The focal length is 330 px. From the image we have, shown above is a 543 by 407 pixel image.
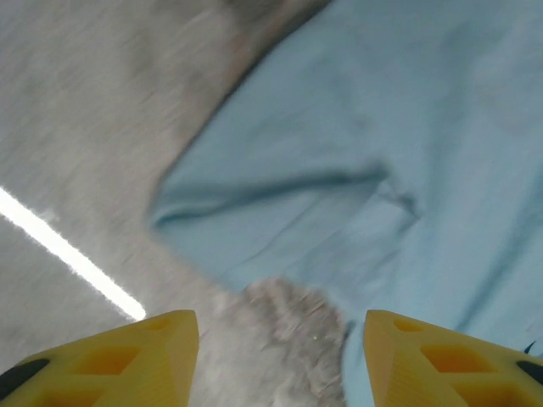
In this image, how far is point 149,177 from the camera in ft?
0.521

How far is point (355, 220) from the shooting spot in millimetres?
225

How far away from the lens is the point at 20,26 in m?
0.116

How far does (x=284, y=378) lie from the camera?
11.26 inches

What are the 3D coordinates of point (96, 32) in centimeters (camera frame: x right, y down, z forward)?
(-6.8, -6.5, 12.4)

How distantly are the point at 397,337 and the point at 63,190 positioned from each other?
5.76 inches

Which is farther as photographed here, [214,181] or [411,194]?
[411,194]

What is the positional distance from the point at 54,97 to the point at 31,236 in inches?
2.59

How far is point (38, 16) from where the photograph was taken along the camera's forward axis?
116 millimetres

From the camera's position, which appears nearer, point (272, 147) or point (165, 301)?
point (272, 147)

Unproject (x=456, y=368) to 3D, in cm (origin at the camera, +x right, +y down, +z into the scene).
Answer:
(3.9, 3.6, 7.1)

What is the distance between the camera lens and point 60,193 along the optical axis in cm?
14.7

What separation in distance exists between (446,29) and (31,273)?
24.9cm

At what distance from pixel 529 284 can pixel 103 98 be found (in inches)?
18.12

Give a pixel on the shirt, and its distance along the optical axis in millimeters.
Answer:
(383,170), 213 millimeters

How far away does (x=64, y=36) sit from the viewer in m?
0.122

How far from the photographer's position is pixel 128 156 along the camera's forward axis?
5.92 inches
